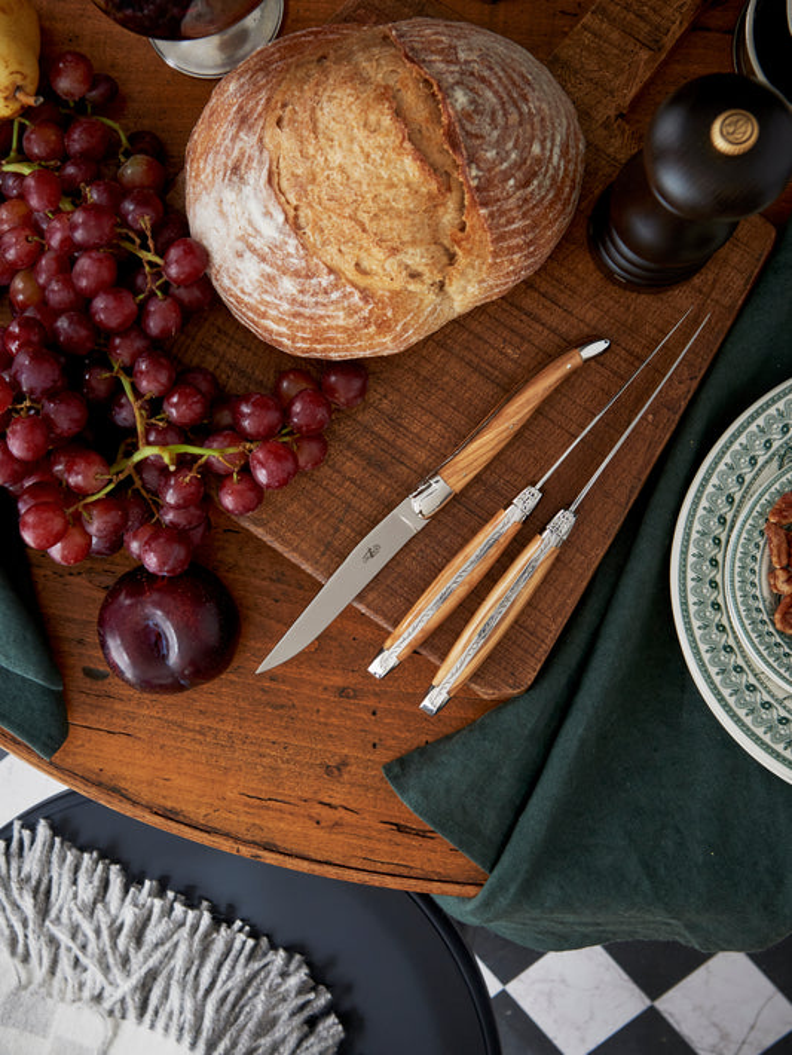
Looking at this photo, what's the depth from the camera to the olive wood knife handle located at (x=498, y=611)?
The depth at the olive wood knife handle located at (x=498, y=611) is 0.593 m.

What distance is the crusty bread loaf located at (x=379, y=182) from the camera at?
The estimated depth of the crusty bread loaf located at (x=379, y=182) from the camera is 0.543 m.

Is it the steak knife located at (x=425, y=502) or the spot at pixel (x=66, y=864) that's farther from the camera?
Seen from the camera, of the steak knife located at (x=425, y=502) and the spot at pixel (x=66, y=864) the further one is the spot at pixel (x=66, y=864).

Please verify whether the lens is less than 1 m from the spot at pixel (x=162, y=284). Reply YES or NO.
YES

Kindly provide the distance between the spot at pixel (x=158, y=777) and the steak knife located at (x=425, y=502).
A string stretched from the spot at pixel (x=158, y=777) to the steak knife located at (x=425, y=502) would measure 0.202 m.

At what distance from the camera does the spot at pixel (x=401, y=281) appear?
The spot at pixel (x=401, y=281) appears at a camera distance of 0.553 m.

